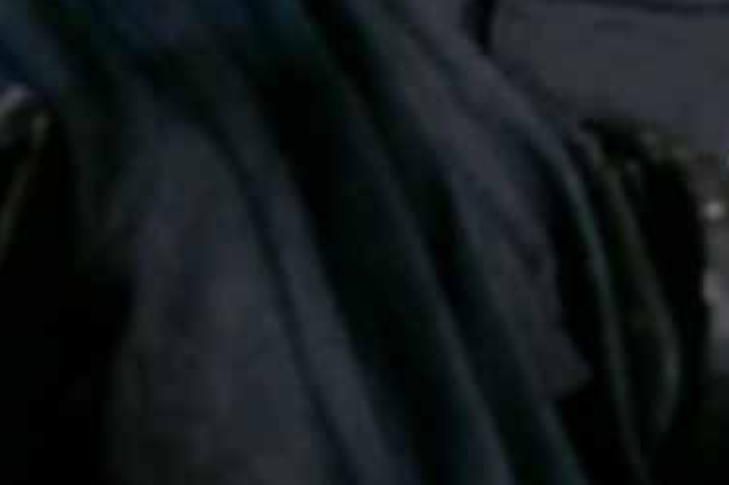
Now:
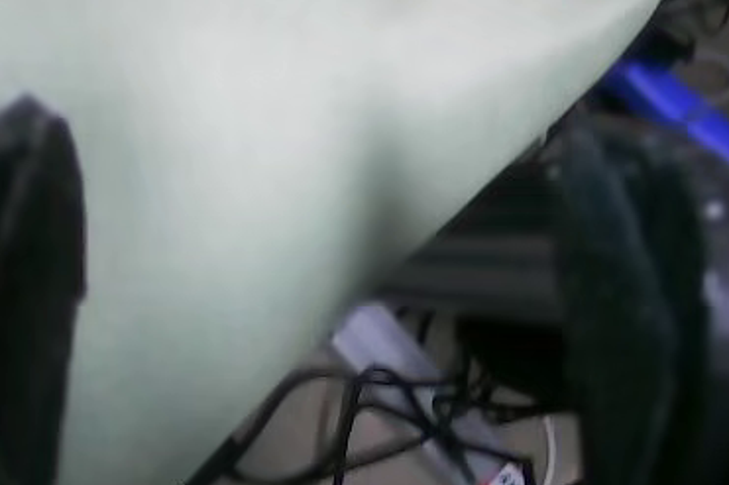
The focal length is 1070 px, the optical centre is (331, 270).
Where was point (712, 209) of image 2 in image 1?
on the gripper
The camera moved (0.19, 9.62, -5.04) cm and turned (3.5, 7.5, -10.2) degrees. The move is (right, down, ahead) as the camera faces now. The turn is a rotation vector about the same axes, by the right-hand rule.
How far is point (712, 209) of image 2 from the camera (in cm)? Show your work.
Same point in image 1: it moves with the camera, so can't triangulate
Estimated depth: about 7.8 cm
